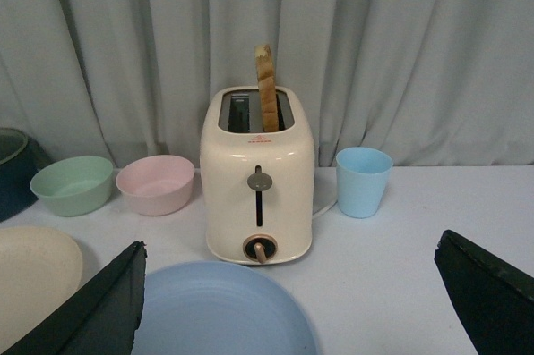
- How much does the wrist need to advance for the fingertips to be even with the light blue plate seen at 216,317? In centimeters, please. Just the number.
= 16.6
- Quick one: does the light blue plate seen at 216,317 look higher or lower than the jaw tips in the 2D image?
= lower
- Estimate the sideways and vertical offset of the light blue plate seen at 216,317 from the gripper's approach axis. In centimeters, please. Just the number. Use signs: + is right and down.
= [-4.2, 25.9]
